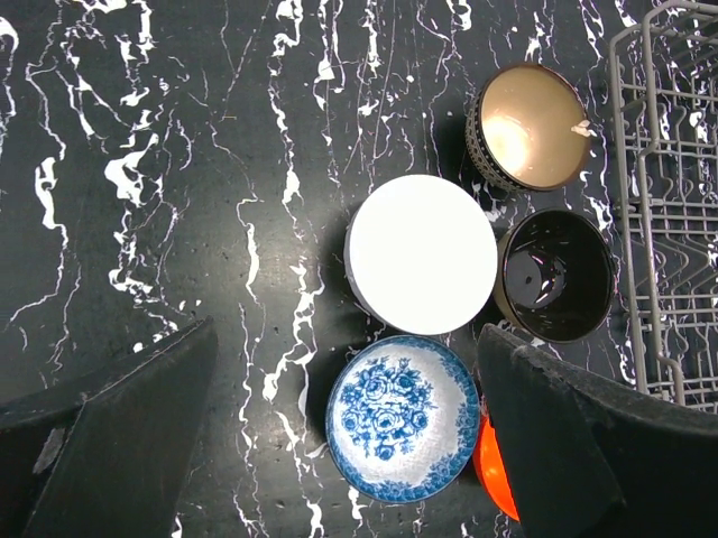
Seen from the camera, the rack at 668,202 lies at a depth of 46.8 cm.
Between the spot at 34,198 and the spot at 182,378, the one more in the foreground is the spot at 182,378.
The camera sees the spot at 577,419 at a depth of 8.5 cm.
